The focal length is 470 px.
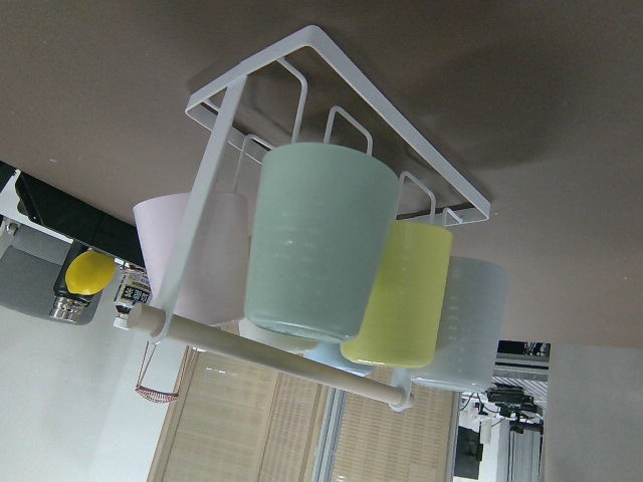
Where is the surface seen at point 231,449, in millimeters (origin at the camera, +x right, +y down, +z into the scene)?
(-342, 778, 1766)

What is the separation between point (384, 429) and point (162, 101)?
1446 mm

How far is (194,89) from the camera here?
33.6 cm

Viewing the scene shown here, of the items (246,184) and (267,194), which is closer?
(267,194)

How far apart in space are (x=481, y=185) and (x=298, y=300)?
0.760 feet

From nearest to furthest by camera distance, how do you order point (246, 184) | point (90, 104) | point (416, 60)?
point (416, 60) → point (90, 104) → point (246, 184)

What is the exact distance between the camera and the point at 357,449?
158.1 centimetres

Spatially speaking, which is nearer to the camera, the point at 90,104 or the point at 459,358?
the point at 459,358

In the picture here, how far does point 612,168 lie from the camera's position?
32.0 cm

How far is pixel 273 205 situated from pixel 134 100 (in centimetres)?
21.3

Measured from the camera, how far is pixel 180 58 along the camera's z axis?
1.009 ft

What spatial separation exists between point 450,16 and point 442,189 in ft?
0.57

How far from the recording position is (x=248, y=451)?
1729mm

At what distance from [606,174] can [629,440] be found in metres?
0.98

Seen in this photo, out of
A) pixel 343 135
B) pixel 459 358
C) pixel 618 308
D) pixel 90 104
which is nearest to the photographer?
pixel 459 358

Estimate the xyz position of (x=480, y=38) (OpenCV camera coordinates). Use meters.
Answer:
(0.083, -0.107, 0.243)

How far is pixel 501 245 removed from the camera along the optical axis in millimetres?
471

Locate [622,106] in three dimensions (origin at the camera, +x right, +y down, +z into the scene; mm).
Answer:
(172, -78, 266)

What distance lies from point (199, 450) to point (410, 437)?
848 mm

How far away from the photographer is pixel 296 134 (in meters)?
0.28

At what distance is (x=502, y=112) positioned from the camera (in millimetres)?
292

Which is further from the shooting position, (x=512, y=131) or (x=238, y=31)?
(x=512, y=131)

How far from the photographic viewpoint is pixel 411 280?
0.880 feet
